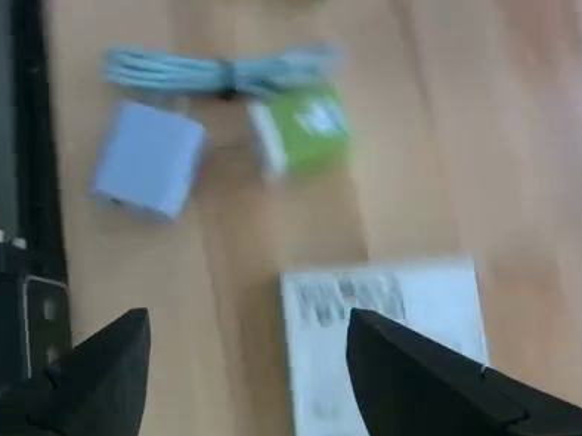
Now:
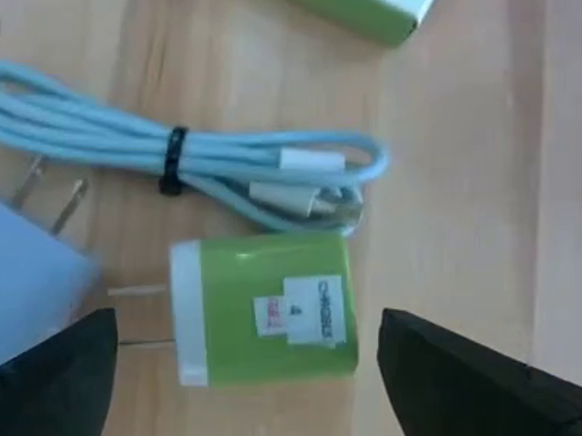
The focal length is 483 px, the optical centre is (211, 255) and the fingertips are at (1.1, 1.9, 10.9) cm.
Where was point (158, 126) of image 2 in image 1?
[215, 63]
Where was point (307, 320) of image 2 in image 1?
[326, 123]
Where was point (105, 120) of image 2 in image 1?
[188, 64]
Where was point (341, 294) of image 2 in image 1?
[339, 109]
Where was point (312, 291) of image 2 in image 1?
[325, 109]
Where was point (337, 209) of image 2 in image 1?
[320, 83]
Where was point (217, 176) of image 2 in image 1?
[255, 81]
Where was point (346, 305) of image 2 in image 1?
[342, 114]
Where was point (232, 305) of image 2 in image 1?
[291, 120]
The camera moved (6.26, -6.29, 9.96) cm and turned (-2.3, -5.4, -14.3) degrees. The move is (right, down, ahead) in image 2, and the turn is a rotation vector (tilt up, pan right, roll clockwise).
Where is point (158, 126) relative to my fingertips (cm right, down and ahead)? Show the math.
Match in image 1: (215, 63)
Lens distortion: small
Without the rotation = (215, 63) rotated by (2.3, 5.4, 14.3) degrees = (312, 51)
Parallax in x = 312 - 158 = 154 px
Pixels from centre = 312 - 211 = 101 px
Depth = (focal length × move right - pixels from centre × move ahead) / parallax = (483 × 6.26 - 101 × 9.96) / 154 = (3023.58 - 1005.96) / 154 = 2017.62 / 154 = 13.1 cm
Right of the camera = (x - centre x) × depth / focal length = (158 - 211) × 13.1 / 483 = -1.4 cm
Down from the camera = (y - centre y) × depth / focal length = (126 - 255) × 13.1 / 483 = -3.5 cm
Offset = (right, down, depth) - fingertips = (-1.4, -3.5, 13.1) - (1.1, 1.9, 10.9) = (-2.5, -5.4, 2.2) cm
Between the fingers? no
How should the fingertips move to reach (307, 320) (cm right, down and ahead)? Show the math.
Match in image 1: (326, 123)
Lens distortion: small
Without the rotation = (326, 123) rotated by (2.3, 5.4, 14.3) degrees = (410, 138)
Parallax in y = 138 - 320 = -182 px
Pixels from centre = 138 - 255 = -117 px
Depth = (focal length × move down - pixels from centre × move ahead) / parallax = (483 × (-6.29) - (-117) × 9.96) / (-182) = (-3038.07 - (-1165.32)) / (-182) = -1872.75 / (-182) = 10.3 cm
Right of the camera = (x - centre x) × depth / focal length = (307 - 211) × 10.3 / 483 = 2.0 cm
Down from the camera = (y - centre y) × depth / focal length = (320 - 255) × 10.3 / 483 = 1.4 cm
Offset = (right, down, depth) - fingertips = (2.0, 1.4, 10.3) - (1.1, 1.9, 10.9) = (0.9, -0.5, -0.6) cm
Between the fingers? yes
